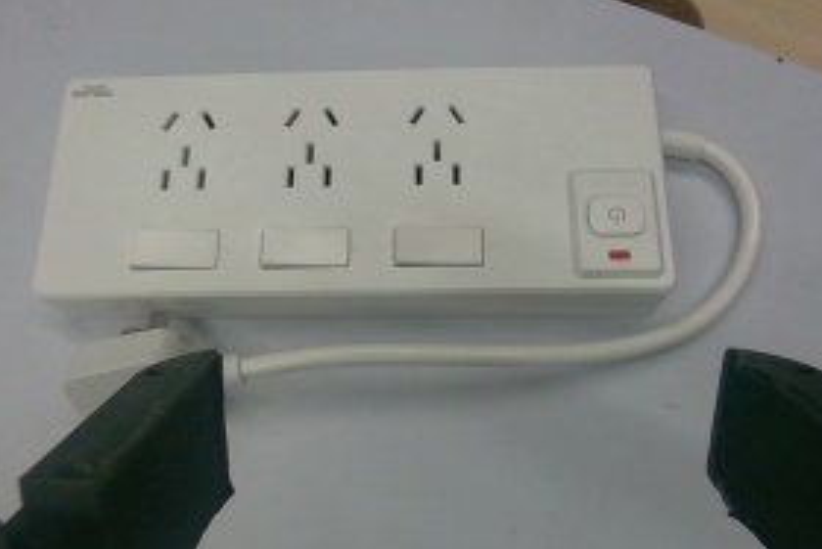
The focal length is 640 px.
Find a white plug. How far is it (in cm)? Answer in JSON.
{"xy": [124, 353], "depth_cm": 19.5}
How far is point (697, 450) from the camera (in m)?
0.21
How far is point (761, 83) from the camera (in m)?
0.25
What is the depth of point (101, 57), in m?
0.27
